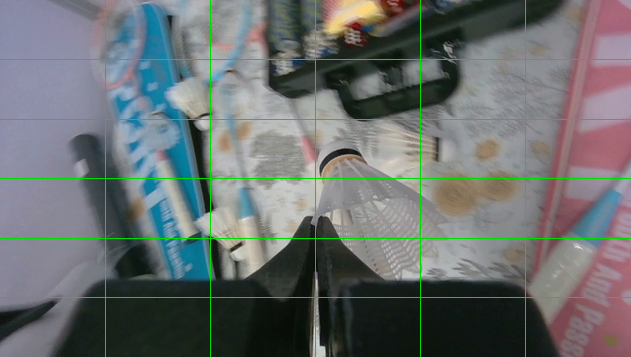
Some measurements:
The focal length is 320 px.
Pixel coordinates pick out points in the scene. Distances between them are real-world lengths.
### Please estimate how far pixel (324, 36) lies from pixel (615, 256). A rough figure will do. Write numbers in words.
Thirty-five centimetres

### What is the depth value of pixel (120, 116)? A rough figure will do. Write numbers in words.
Seventy-one centimetres

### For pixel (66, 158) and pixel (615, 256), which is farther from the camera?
Pixel (66, 158)

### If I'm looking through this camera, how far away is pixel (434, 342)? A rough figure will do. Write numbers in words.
Three centimetres

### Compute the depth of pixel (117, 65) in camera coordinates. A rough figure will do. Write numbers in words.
Seventy-four centimetres

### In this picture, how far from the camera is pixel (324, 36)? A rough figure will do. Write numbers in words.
Thirty-seven centimetres

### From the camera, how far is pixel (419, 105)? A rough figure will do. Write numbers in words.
Thirty-six centimetres

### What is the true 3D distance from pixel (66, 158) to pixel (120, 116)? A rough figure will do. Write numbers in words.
Eighteen centimetres

